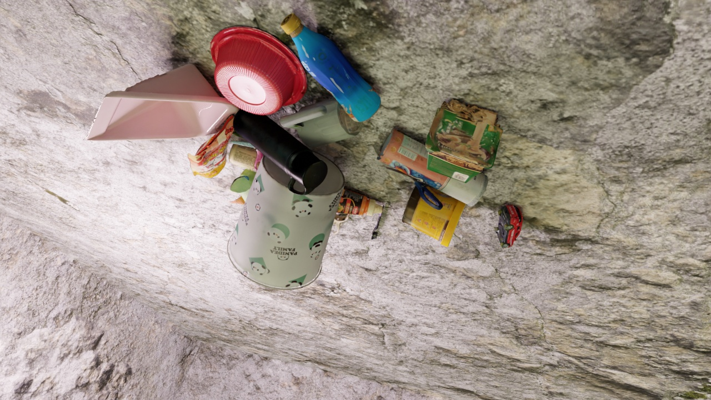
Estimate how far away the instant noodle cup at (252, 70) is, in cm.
95.4
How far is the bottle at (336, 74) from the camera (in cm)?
86.6
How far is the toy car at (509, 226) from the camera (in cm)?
111.5
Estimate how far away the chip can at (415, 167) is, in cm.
100.7
